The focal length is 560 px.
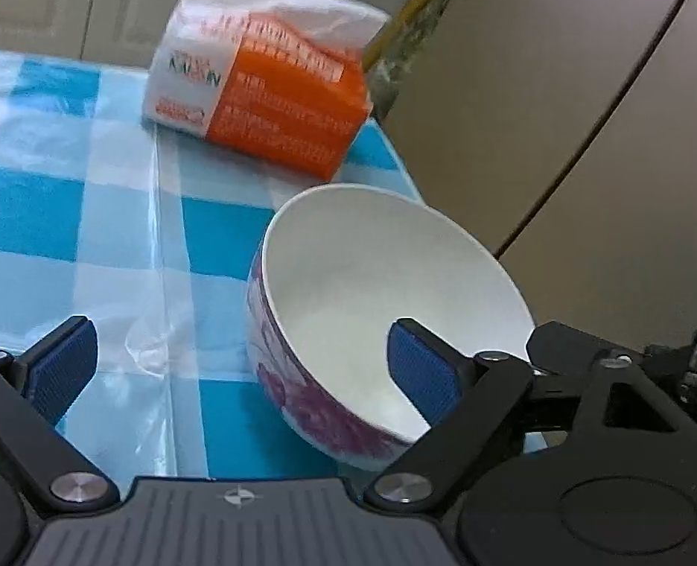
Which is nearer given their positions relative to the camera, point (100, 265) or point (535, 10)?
point (100, 265)

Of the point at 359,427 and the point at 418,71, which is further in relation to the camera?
the point at 418,71

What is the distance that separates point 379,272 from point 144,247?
10.2 cm

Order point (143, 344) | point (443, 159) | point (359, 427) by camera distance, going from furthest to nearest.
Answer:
point (443, 159) → point (143, 344) → point (359, 427)

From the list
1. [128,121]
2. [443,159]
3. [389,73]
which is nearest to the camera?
[128,121]

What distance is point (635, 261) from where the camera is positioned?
524 millimetres

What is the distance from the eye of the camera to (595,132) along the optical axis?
57.3cm

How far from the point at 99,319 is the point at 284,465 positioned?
89mm

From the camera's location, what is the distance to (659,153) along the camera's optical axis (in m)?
0.496

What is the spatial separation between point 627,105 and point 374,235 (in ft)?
1.470

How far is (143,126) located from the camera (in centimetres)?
27.9

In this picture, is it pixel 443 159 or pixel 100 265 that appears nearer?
pixel 100 265

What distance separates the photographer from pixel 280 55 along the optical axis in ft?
0.854

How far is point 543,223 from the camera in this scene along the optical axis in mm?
640

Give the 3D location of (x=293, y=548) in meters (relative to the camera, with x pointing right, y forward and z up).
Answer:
(-0.005, 0.056, -0.029)

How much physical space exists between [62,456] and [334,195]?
16.6 cm

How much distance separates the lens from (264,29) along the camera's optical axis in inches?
10.26

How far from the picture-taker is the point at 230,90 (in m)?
0.264

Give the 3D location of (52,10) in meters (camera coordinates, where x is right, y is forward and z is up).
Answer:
(-0.555, 0.856, 0.514)

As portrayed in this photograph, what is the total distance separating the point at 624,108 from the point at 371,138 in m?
0.333

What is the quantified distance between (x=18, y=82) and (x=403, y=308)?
0.784ft

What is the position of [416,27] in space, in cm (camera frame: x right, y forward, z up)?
(16.2, 110.7, 54.1)

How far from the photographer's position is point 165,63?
252 millimetres
